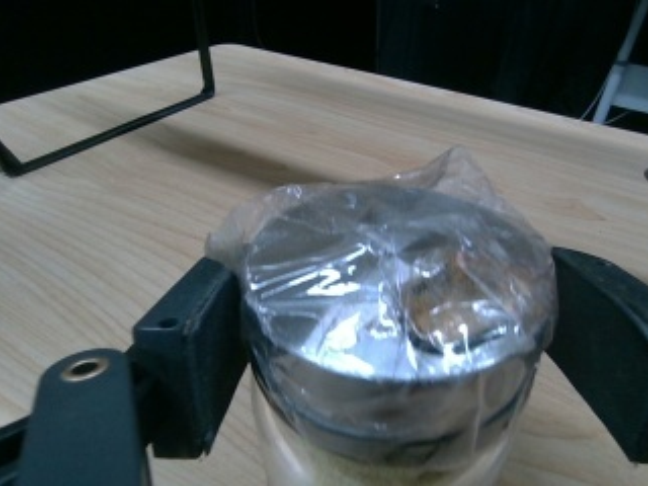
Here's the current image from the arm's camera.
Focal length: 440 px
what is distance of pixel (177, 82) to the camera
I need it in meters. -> The depth is 0.484 m.
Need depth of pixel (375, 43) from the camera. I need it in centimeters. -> Somewhere near 145.8 cm.
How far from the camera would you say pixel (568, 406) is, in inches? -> Its depth is about 6.6 in.
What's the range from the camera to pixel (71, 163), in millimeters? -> Somewhere near 338 mm.
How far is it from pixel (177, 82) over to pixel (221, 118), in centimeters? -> Estimated: 12.0 cm.
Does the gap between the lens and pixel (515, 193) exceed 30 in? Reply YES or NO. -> NO
